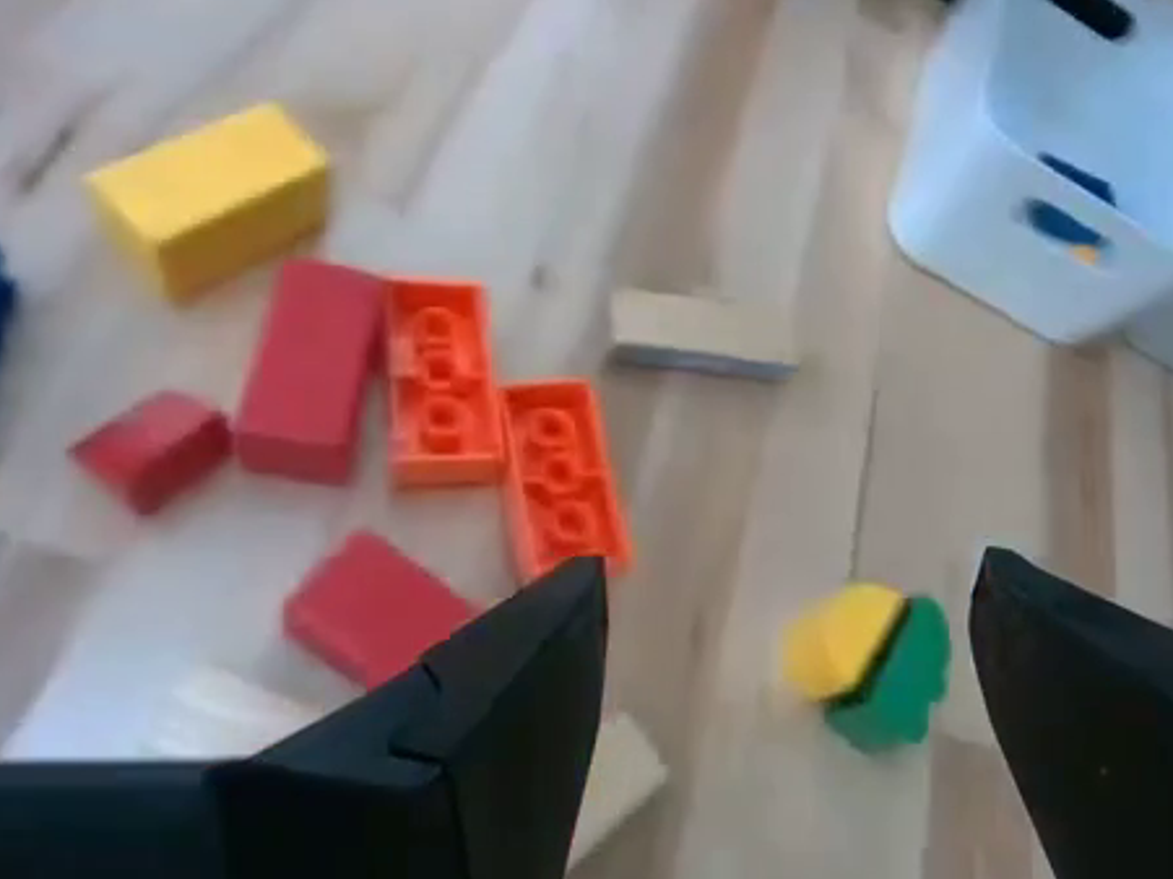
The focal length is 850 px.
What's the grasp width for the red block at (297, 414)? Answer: 30 millimeters.
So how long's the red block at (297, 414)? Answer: 64 millimeters.
